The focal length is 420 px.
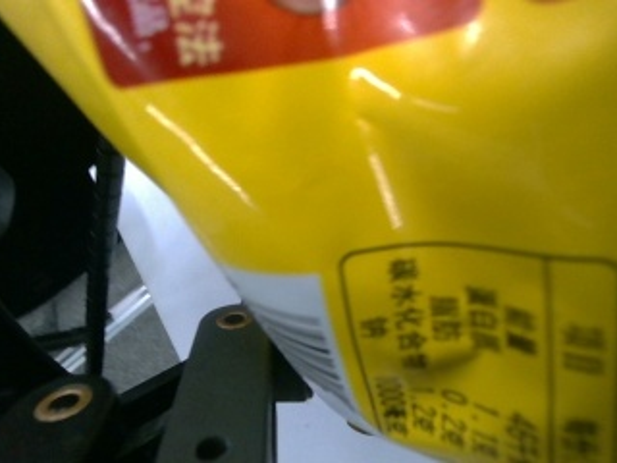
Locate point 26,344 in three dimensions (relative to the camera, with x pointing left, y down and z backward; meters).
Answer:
(0.186, 0.075, -0.292)

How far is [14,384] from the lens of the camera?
0.972 ft

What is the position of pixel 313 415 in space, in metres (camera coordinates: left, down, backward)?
(-0.002, 0.080, -0.181)

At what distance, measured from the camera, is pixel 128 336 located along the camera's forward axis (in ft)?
4.04

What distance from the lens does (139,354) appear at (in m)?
1.19

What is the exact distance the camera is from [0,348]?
283 millimetres

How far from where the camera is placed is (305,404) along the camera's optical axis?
0.610 feet

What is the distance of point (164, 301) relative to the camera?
26.6 cm

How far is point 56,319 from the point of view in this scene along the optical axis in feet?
4.27

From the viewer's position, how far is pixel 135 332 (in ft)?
4.04

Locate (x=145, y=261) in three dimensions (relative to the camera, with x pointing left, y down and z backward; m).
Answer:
(0.111, 0.021, -0.299)

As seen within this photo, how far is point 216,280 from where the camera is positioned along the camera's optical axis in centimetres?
25.5
